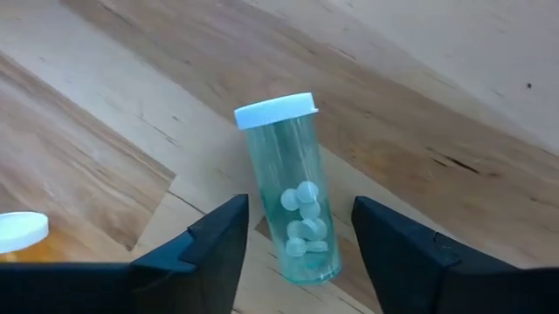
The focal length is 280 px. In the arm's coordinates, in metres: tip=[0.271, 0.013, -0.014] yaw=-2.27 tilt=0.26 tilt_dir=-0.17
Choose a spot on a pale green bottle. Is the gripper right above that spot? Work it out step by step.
Pale green bottle: at (293, 205)
Spot straight below the gripper: (307, 208)
Offset right in the picture ≈ -0.005 m
Offset up in the picture ≈ 0.005 m
Picture right, in the arm's axes = (cos(yaw), sin(yaw)) = (cos(-2.27), sin(-2.27)) = (-0.644, -0.765)
Picture up, in the arm's axes = (-sin(yaw), cos(yaw)) = (0.765, -0.644)
Move = offset right * picture right + offset up * picture up = -0.005 * (-0.644, -0.765) + 0.005 * (0.765, -0.644) = (0.007, 0.001) m
Goal = tip + move = (0.271, 0.013) + (0.007, 0.001) = (0.278, 0.014) m
Distance to move = sqrt(0.007^2 + 0.001^2) = 0.007 m
Lined up (within 0.02 m)? 0.007 < 0.02, so yes
